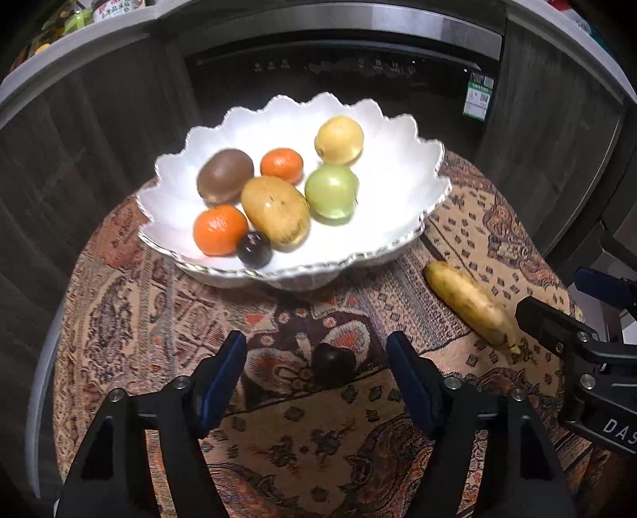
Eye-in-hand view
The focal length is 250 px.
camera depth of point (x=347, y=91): 34 cm
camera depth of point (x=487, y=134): 31 cm
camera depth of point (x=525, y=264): 18 cm
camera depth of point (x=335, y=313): 18 cm
